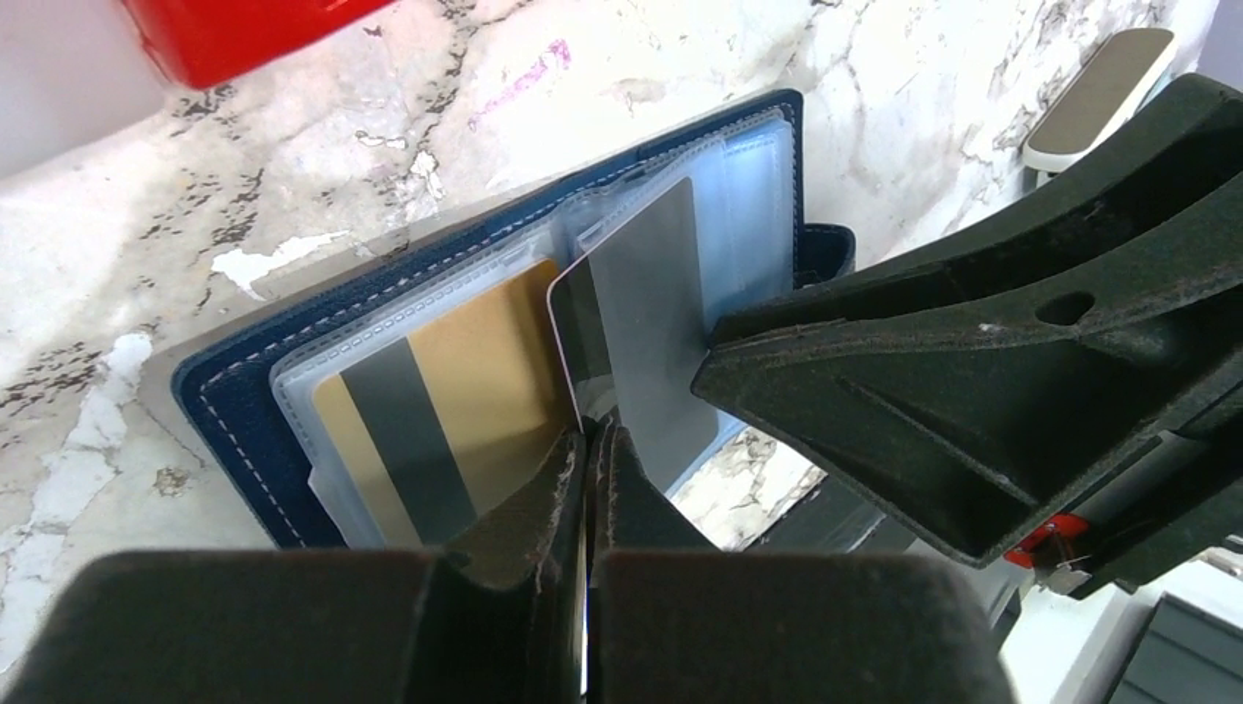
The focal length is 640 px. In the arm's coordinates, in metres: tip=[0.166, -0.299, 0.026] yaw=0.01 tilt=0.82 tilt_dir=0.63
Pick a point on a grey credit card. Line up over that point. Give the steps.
Grey credit card: at (660, 308)
Going straight down, the gripper lands at: (558, 415)
Error right in the picture ≈ 0.024 m
Error up in the picture ≈ 0.025 m
Picture right, in the arm's axes = (cos(yaw), sin(yaw)) = (cos(0.01), sin(0.01)) = (1.000, 0.010)
Picture up, in the arm's axes = (-sin(yaw), cos(yaw)) = (-0.010, 1.000)
Move = error right · picture right + error up · picture up = 0.024 · (1.000, 0.010) + 0.025 · (-0.010, 1.000) = (0.024, 0.025) m
Target = tip + move = (0.166, -0.299) + (0.024, 0.025) = (0.190, -0.274) m
Length of the move = √(0.024² + 0.025²) = 0.035 m
Lined up to begin with (within 0.02 m)? 0.035 ≥ 0.02, so no
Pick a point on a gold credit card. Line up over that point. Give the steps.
Gold credit card: at (469, 352)
Going straight down, the gripper lands at: (558, 415)
Error right in the picture ≈ -0.027 m
Error up in the picture ≈ 0.028 m
Picture right, in the arm's axes = (cos(yaw), sin(yaw)) = (cos(0.01), sin(0.01)) = (1.000, 0.010)
Picture up, in the arm's axes = (-sin(yaw), cos(yaw)) = (-0.010, 1.000)
Move = error right · picture right + error up · picture up = -0.027 · (1.000, 0.010) + 0.028 · (-0.010, 1.000) = (-0.027, 0.028) m
Target = tip + move = (0.166, -0.299) + (-0.027, 0.028) = (0.139, -0.271) m
Length of the move = √((-0.027)² + 0.028²) = 0.039 m
Lined up to begin with (within 0.02 m)? 0.039 ≥ 0.02, so no
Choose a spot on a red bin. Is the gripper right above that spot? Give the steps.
Red bin: at (235, 30)
Going straight down, the gripper lands at: (558, 415)
Error right in the picture ≈ -0.062 m
Error up in the picture ≈ 0.084 m
Picture right, in the arm's axes = (cos(yaw), sin(yaw)) = (cos(0.01), sin(0.01)) = (1.000, 0.010)
Picture up, in the arm's axes = (-sin(yaw), cos(yaw)) = (-0.010, 1.000)
Move = error right · picture right + error up · picture up = -0.062 · (1.000, 0.010) + 0.084 · (-0.010, 1.000) = (-0.063, 0.083) m
Target = tip + move = (0.166, -0.299) + (-0.063, 0.083) = (0.103, -0.216) m
Length of the move = √((-0.063)² + 0.083²) = 0.104 m
Lined up (within 0.02 m)? 0.104 ≥ 0.02, so no
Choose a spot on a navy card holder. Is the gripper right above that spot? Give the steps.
Navy card holder: at (220, 396)
Going straight down, the gripper lands at: (558, 415)
Error right in the picture ≈ -0.069 m
Error up in the picture ≈ 0.033 m
Picture right, in the arm's axes = (cos(yaw), sin(yaw)) = (cos(0.01), sin(0.01)) = (1.000, 0.010)
Picture up, in the arm's axes = (-sin(yaw), cos(yaw)) = (-0.010, 1.000)
Move = error right · picture right + error up · picture up = -0.069 · (1.000, 0.010) + 0.033 · (-0.010, 1.000) = (-0.069, 0.032) m
Target = tip + move = (0.166, -0.299) + (-0.069, 0.032) = (0.097, -0.267) m
Length of the move = √((-0.069)² + 0.032²) = 0.076 m
Lined up (within 0.02 m)? 0.076 ≥ 0.02, so no
